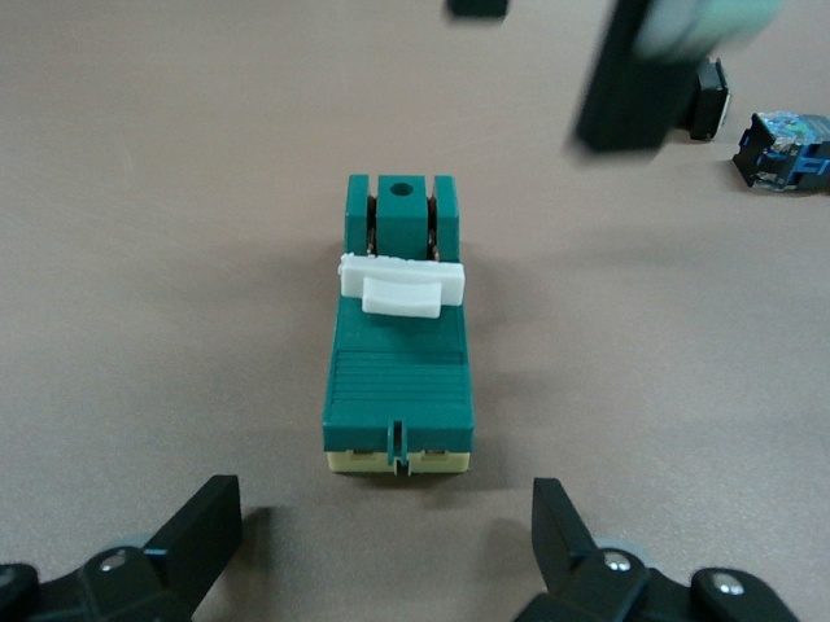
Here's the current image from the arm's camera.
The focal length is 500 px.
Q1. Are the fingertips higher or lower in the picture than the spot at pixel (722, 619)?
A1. higher

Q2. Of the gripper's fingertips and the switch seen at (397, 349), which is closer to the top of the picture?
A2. the switch seen at (397, 349)

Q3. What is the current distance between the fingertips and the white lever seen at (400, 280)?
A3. approx. 7.4 centimeters

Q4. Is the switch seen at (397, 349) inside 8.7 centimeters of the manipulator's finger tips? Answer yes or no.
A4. yes

